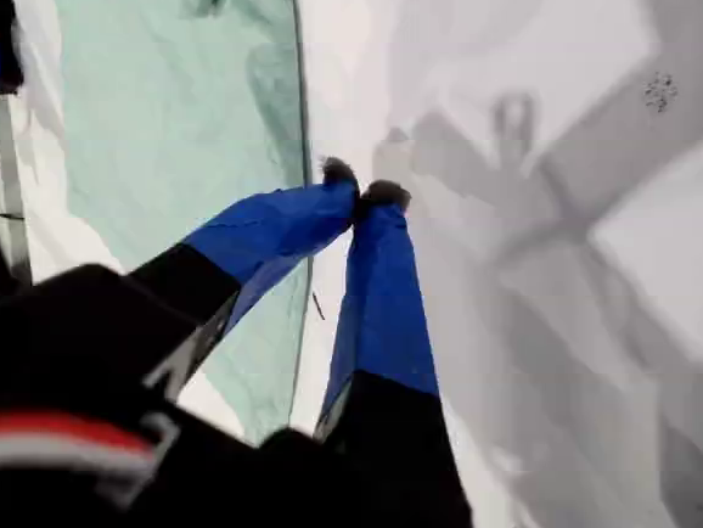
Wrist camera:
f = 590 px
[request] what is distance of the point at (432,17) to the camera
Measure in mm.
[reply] Roughly 153 mm from the viewpoint.
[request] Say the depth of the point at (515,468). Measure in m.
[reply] Estimated at 0.171 m.
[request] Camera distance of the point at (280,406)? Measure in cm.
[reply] 27.2 cm or so.
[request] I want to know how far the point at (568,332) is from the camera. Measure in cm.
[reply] It's roughly 14.6 cm from the lens.
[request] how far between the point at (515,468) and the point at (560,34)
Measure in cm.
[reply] It comes to 11.6 cm.
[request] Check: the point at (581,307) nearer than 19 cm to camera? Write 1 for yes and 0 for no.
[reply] 1
